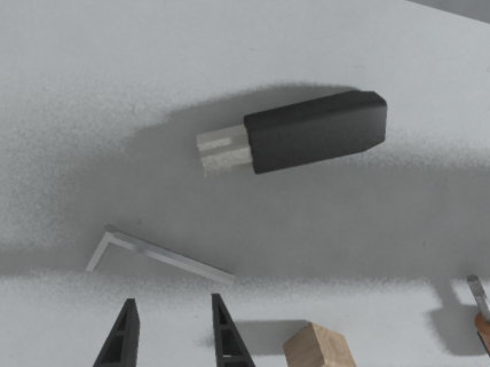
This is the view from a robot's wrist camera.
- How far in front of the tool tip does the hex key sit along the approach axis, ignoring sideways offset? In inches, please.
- 0.7 inches
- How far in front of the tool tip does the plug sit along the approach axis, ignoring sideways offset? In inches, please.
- 0.4 inches
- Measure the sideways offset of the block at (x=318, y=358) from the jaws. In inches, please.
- right: 2.4 inches
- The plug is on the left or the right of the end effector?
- right
